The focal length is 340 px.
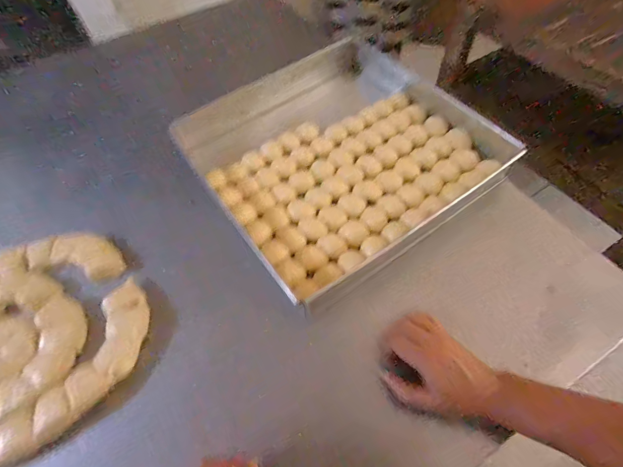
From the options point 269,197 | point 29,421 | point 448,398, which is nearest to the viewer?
point 448,398

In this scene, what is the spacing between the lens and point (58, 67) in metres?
0.911

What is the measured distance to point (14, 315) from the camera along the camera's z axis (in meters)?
0.457

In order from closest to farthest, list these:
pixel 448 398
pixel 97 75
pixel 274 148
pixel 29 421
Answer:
pixel 448 398
pixel 29 421
pixel 274 148
pixel 97 75

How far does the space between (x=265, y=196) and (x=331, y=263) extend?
15.8 centimetres

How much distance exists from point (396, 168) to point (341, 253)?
0.607 feet

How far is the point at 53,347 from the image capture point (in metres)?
0.432

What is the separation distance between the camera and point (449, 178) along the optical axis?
531 mm

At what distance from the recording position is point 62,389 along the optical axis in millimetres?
398

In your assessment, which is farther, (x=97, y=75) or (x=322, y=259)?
(x=97, y=75)

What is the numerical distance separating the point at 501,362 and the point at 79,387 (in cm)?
51.0

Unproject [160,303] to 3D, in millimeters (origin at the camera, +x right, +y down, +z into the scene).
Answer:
(-203, 94, 466)

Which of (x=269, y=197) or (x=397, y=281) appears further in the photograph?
(x=269, y=197)

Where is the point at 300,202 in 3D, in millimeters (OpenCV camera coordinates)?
(-15, -49, 530)

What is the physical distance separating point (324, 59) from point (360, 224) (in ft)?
1.352

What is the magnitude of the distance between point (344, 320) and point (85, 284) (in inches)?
14.32

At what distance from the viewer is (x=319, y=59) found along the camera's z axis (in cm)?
70.9

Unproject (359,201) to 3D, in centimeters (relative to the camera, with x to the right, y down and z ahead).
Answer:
(7.6, -4.9, 52.1)

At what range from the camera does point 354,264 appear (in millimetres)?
460

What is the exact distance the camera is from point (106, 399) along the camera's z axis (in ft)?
1.296

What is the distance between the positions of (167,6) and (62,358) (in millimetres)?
1989

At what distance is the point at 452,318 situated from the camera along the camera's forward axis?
0.450 meters

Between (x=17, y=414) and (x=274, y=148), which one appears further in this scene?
(x=274, y=148)
